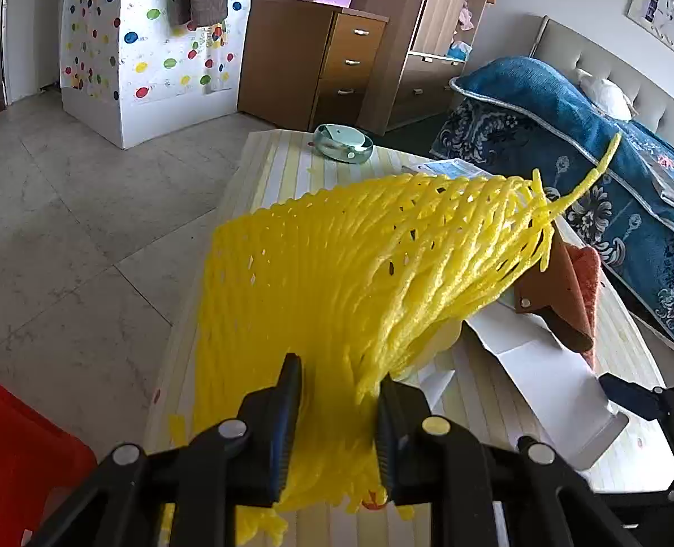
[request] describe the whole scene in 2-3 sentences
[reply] A black two-finger gripper holds a yellow foam net above a table with a striped top, where a green round item and a white open box also sit. Behind it are a bed with blue bedding, brown wooden furniture with drawers, and a white panel with colorful dots. The floor is grey tile.
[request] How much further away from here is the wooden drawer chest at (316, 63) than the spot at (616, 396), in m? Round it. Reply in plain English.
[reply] Something like 1.00 m.
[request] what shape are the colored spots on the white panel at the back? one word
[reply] Round
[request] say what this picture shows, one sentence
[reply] A black gripper is holding a yellow foam mesh sleeve over a striped table in a bedroom.
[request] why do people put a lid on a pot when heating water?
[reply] The lid traps heat so the water boils faster.
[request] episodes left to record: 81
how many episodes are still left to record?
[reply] There are 81 episodes left to record.
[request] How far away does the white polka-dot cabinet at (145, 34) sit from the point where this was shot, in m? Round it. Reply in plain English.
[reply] Close to 0.86 m.
